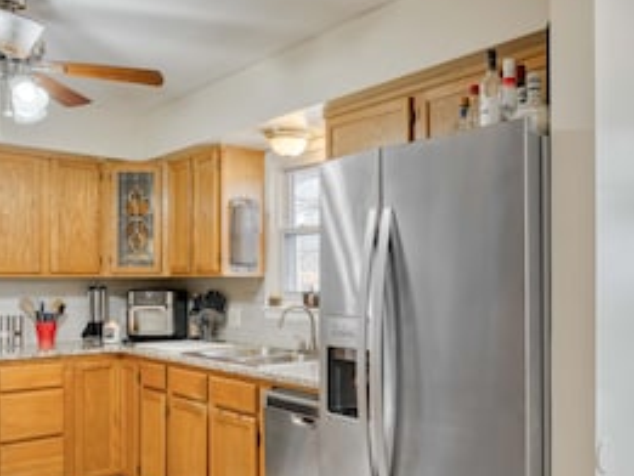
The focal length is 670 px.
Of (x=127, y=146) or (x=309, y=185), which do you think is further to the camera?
(x=127, y=146)

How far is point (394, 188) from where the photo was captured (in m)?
2.10

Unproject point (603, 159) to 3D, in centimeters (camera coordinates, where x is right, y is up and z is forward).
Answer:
(76, 21, 168)

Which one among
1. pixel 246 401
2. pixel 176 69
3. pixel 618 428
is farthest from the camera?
pixel 176 69

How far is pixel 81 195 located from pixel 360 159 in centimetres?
302

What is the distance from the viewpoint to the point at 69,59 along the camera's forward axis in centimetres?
382

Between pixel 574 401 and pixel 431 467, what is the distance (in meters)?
0.50

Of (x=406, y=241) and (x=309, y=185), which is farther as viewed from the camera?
(x=309, y=185)

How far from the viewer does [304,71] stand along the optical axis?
3331 millimetres

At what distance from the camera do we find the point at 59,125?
4598 mm

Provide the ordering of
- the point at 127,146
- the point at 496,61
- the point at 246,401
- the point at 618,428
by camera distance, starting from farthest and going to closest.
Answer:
1. the point at 127,146
2. the point at 246,401
3. the point at 496,61
4. the point at 618,428

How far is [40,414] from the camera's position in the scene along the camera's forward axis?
4188mm

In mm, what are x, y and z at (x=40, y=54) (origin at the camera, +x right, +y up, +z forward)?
(-1217, 819, 3355)

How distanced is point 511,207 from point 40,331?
147 inches

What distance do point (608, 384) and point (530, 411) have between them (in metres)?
0.22

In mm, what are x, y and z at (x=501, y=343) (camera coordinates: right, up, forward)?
(514, -291, 1770)

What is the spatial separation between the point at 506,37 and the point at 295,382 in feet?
5.23

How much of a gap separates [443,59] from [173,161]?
2.61 metres

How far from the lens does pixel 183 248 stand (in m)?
4.53

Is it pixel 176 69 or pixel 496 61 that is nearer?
pixel 496 61

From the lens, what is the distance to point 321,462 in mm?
2366

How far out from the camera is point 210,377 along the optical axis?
11.6ft

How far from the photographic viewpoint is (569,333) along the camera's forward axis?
5.54 feet
